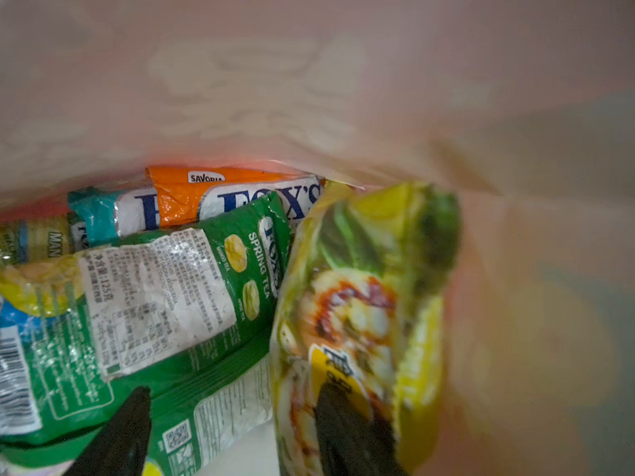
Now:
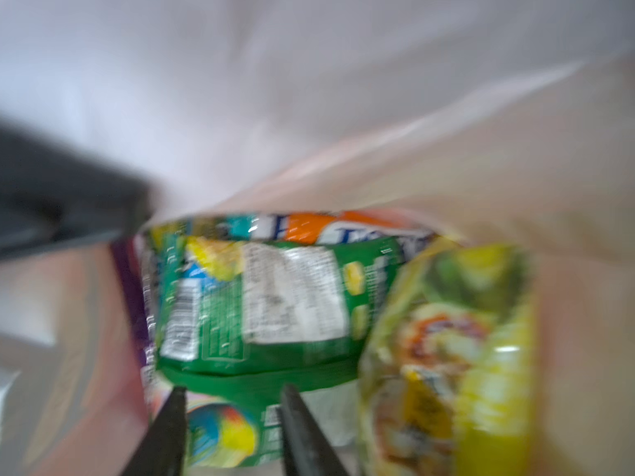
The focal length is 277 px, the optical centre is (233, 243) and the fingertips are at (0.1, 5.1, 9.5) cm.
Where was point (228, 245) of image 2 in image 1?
[55, 265]
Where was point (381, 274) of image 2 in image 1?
[266, 238]
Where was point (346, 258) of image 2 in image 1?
[224, 232]
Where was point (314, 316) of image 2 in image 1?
[198, 312]
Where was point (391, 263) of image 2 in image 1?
[276, 224]
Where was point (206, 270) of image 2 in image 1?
[25, 310]
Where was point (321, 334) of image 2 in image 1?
[209, 330]
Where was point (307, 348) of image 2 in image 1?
[193, 354]
